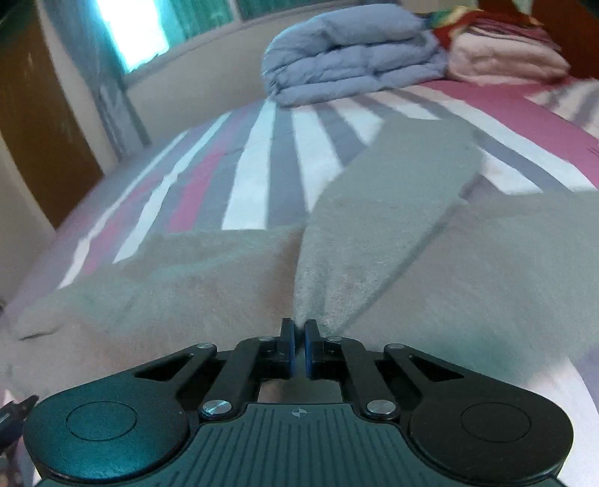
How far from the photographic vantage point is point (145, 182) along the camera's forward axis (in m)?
0.61

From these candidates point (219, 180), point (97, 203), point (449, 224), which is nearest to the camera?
point (449, 224)

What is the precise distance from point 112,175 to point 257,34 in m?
1.07

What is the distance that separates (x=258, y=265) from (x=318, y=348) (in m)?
0.12

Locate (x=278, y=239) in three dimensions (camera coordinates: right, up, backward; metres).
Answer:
(-0.018, 0.017, -0.226)

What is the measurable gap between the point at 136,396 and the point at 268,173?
368 mm

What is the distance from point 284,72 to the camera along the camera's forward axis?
63.1 centimetres

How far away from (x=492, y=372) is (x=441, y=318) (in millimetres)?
48

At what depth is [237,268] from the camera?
8.57 inches

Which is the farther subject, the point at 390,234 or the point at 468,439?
the point at 390,234

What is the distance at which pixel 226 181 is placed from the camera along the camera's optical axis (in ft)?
1.36

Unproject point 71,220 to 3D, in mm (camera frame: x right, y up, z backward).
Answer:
(-727, 128, -663)

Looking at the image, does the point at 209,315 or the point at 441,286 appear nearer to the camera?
the point at 441,286

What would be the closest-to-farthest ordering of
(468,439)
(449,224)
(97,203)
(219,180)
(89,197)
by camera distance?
(468,439) → (449,224) → (219,180) → (97,203) → (89,197)

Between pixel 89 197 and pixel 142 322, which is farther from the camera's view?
pixel 89 197

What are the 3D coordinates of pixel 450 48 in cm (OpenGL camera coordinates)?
(42.7, 60.5, -53.5)

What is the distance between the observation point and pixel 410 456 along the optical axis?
4.0 cm

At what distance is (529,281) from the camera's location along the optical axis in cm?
14.9

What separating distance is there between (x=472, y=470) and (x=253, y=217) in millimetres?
302

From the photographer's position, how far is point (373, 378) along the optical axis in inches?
2.76

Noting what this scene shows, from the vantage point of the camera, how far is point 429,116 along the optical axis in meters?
0.41

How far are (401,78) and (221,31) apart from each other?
117.1 centimetres

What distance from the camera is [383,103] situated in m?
0.52
